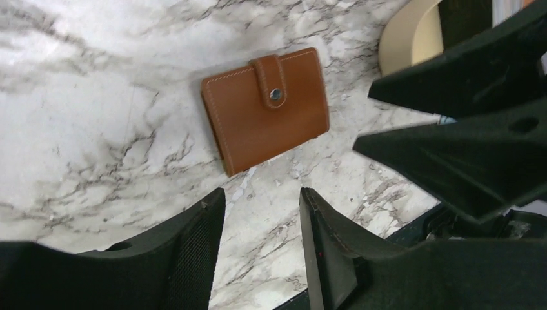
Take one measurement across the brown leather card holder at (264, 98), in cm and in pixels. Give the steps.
Actual span ~ 7.7 cm
Edges: (253, 60), (285, 151)
Span in pixels = sqrt((285 - 253)**2 + (151 - 60)**2) = 96 px
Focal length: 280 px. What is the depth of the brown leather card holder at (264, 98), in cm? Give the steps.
Depth = focal length * actual span / span in pixels = 280 * 7.7 / 96 = 22.5 cm
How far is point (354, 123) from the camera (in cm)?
30.0
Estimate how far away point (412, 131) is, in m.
0.148
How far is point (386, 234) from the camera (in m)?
0.399
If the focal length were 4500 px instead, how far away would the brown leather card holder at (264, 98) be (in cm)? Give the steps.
Depth = focal length * actual span / span in pixels = 4500 * 7.7 / 96 = 360.9 cm
